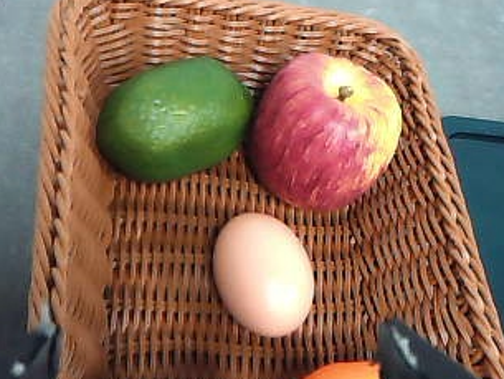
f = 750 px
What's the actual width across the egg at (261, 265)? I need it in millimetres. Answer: About 42 mm across.
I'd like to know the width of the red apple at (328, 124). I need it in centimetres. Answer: 6.8 cm
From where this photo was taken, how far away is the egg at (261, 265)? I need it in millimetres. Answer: 328 mm or so.
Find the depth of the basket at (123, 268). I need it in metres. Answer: It's 0.348 m away.
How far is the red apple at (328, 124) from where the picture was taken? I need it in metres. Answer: It's about 0.342 m away.
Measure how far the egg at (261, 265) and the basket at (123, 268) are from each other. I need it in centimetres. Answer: Estimated: 6.7 cm.
